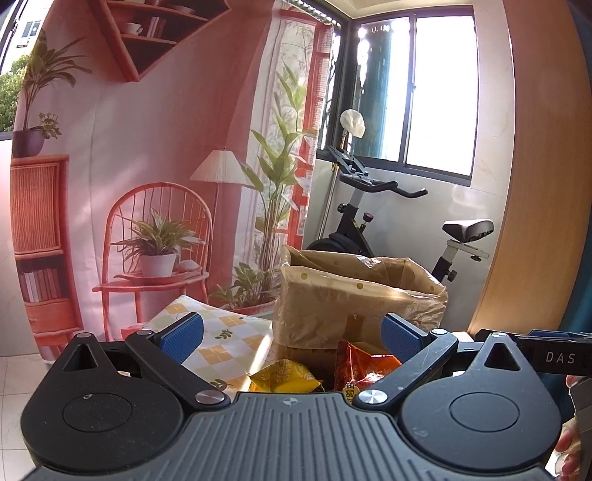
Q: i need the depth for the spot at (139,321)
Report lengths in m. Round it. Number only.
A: 0.88
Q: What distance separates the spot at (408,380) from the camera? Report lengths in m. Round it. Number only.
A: 0.07
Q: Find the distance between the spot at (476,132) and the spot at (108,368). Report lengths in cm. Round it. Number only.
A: 160
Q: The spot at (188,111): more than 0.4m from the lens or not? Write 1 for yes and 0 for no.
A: 1
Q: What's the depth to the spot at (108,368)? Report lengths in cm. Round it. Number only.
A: 6
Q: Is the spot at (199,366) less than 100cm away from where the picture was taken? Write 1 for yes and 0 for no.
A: 1
